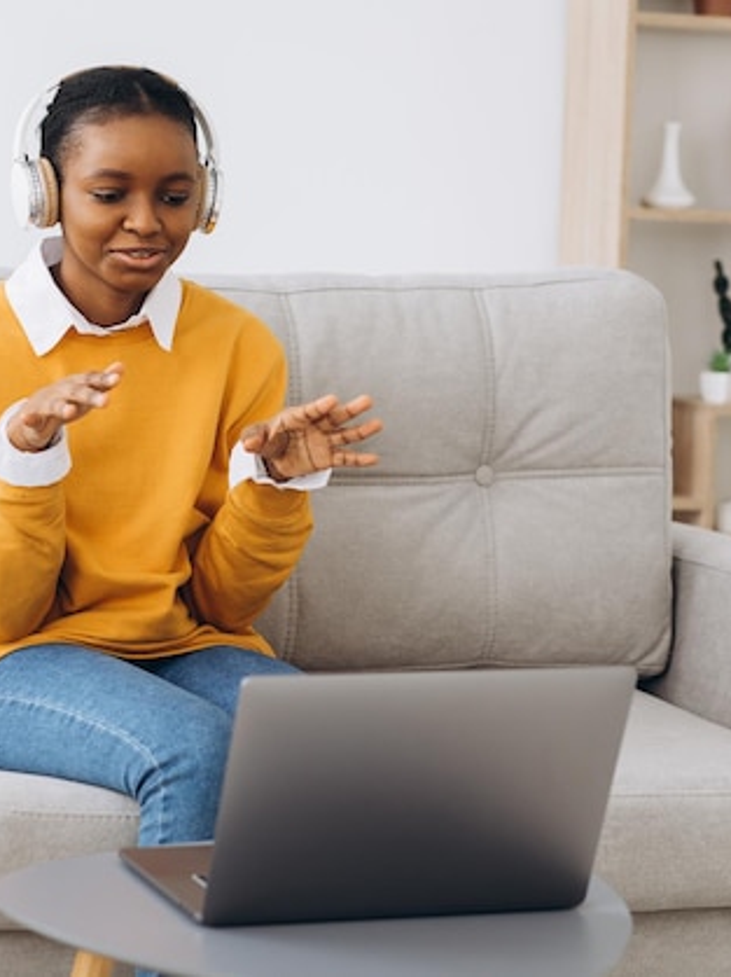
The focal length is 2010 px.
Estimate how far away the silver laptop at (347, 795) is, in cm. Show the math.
Edge pixels: (124, 850), (602, 834)
True size ≈ 30.8 cm
Size in pixels = √((602 − 124)² + (850 − 834)²) = 478 px
Distance from the camera = focal length × true size ÷ size in pixels = 2010 × 30.8 ÷ 478 = 129.5 cm
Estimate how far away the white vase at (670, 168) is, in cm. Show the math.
Edge pixels: (667, 121), (684, 209)
True size ≈ 16.7 cm
Size in pixels = √((684 − 667)² + (209 − 121)²) = 90 px
Distance from the camera = focal length × true size ÷ size in pixels = 2010 × 16.7 ÷ 90 = 373.0 cm
